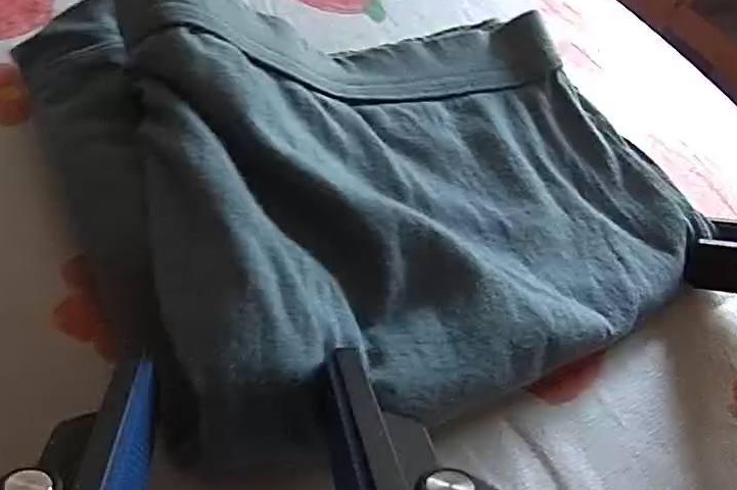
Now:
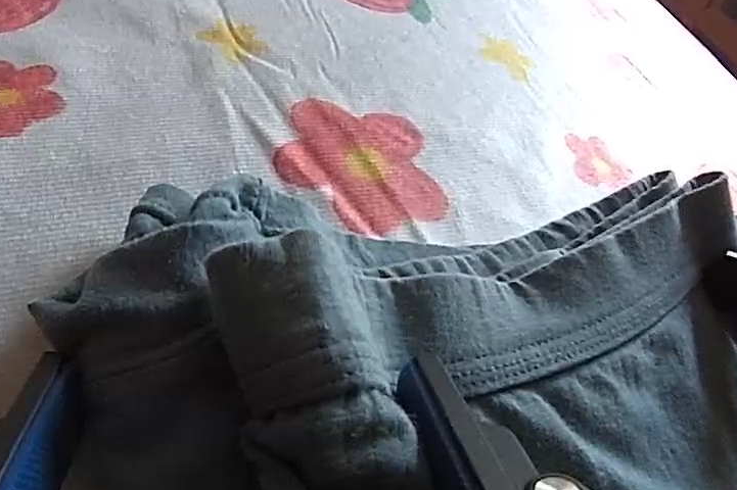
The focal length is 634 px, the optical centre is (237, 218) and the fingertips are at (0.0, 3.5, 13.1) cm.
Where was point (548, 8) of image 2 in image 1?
[498, 5]
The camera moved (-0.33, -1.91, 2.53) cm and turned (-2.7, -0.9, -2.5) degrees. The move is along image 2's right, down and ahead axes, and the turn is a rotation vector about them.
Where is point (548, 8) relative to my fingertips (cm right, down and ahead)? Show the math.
Match in image 1: (498, 5)
Lens distortion: too large to triangulate
Depth ≈ 28.7 cm
Right of the camera ≈ 16.1 cm
Down from the camera ≈ -10.9 cm
Offset = (right, down, depth) − fingertips = (16.1, -10.9, 28.7) − (0.0, 3.5, 13.1) = (16.1, -14.4, 15.6) cm
If I closed now, would that point be between the fingertips? no
